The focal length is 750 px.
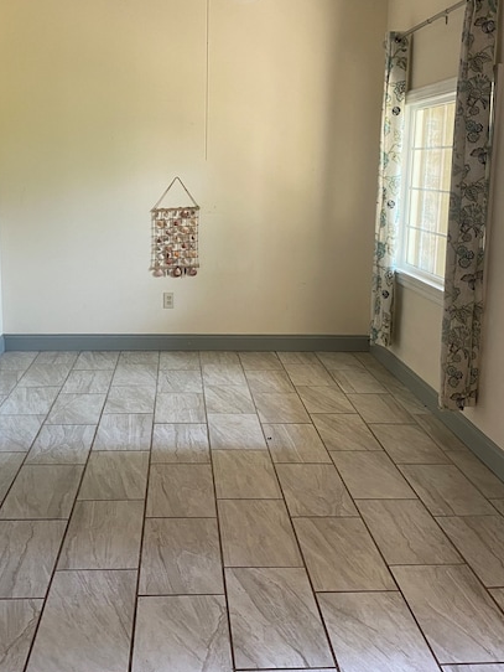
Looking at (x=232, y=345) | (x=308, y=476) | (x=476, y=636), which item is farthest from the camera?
(x=232, y=345)

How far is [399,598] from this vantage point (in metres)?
2.64

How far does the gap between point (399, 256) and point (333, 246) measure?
665mm

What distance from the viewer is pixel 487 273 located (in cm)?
382

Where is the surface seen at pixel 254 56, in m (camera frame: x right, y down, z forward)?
(0.02, -2.11, 5.58)

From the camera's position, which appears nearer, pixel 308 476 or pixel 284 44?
pixel 308 476

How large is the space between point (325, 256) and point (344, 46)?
160 cm

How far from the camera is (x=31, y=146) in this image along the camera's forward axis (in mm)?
5572

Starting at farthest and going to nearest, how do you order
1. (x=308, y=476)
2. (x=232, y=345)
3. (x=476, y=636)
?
(x=232, y=345)
(x=308, y=476)
(x=476, y=636)

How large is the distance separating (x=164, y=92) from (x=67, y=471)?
3.19 meters

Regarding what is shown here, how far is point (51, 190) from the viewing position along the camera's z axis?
5.65m

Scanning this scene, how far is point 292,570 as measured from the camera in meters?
2.80

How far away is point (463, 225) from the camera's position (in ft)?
12.3

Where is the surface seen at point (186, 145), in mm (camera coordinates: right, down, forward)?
(-504, -1460, 5677)

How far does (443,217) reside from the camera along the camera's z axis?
468cm

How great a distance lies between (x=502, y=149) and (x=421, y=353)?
1628 millimetres

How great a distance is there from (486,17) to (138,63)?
9.28ft

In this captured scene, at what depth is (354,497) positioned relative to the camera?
3434 millimetres

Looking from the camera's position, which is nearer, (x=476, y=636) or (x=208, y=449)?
(x=476, y=636)

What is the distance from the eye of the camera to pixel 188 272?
5884mm

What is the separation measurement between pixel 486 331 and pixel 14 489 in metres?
2.42

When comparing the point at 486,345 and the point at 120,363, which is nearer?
the point at 486,345

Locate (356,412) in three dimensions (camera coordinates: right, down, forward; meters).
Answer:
(0.63, 0.46, 4.62)
